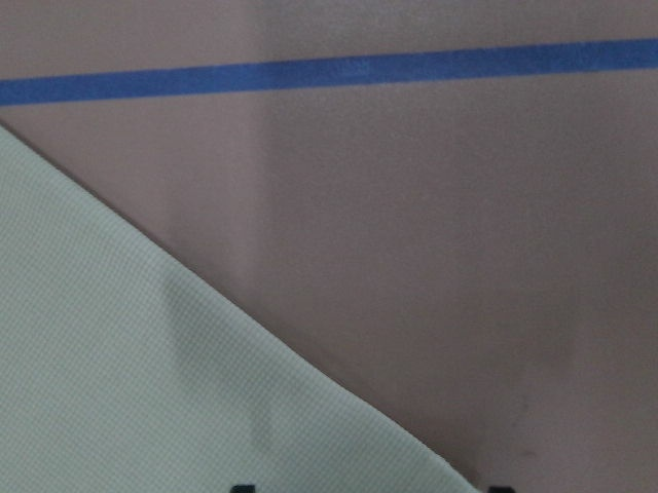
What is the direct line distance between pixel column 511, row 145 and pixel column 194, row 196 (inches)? 4.5in
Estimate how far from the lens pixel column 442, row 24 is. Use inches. 6.5in
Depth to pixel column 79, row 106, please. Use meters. 0.180m
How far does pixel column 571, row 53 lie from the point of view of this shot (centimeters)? 16.2cm
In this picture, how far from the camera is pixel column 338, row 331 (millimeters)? 174mm
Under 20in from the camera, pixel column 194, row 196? yes
